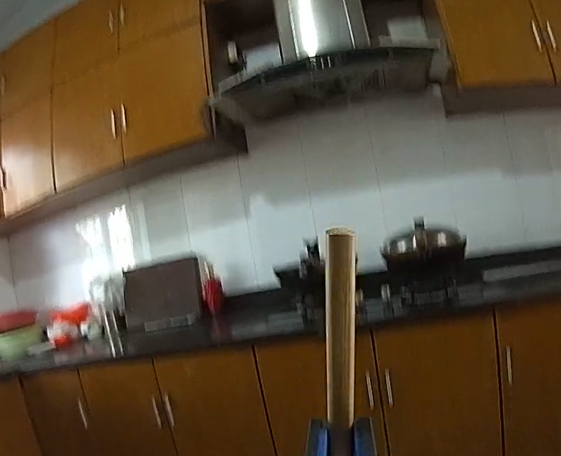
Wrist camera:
The distance from the camera to the surface at (334, 99) is 1.7m.
Comparing the surface at (385, 206) and the surface at (230, 371), the more distant object is the surface at (385, 206).
The estimated distance from the surface at (498, 326) to the surface at (385, 206) is 0.8m.
Of the surface at (18, 275) and the surface at (111, 297), the one with the larger depth is the surface at (18, 275).
The surface at (247, 3) appears at a camera distance of 1.7m.
From the viewpoint of this photo, the surface at (498, 326) is 1.1m away.
The estimated distance from the surface at (18, 275) to the surface at (111, 297) is 0.8m.
The distance from the surface at (230, 371) to the surface at (247, 3) is 1.4m.
